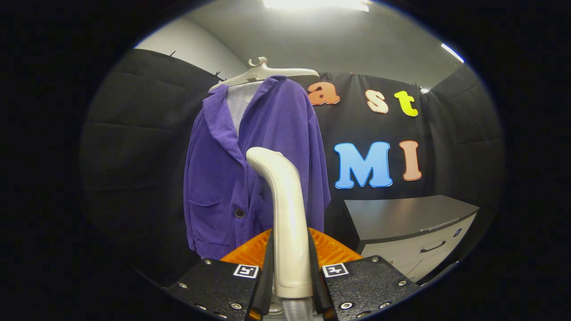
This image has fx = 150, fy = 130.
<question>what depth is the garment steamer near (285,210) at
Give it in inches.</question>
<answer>The garment steamer near (285,210) sits about 4.9 inches away.</answer>
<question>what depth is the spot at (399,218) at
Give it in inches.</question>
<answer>The spot at (399,218) sits about 11.5 inches away.</answer>
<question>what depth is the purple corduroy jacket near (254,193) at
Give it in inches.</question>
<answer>The purple corduroy jacket near (254,193) sits about 10.9 inches away.</answer>
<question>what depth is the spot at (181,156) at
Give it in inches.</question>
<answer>The spot at (181,156) sits about 28.6 inches away.</answer>
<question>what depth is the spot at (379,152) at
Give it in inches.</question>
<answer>The spot at (379,152) sits about 29.7 inches away.</answer>
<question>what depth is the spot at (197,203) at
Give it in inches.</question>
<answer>The spot at (197,203) sits about 12.3 inches away.</answer>
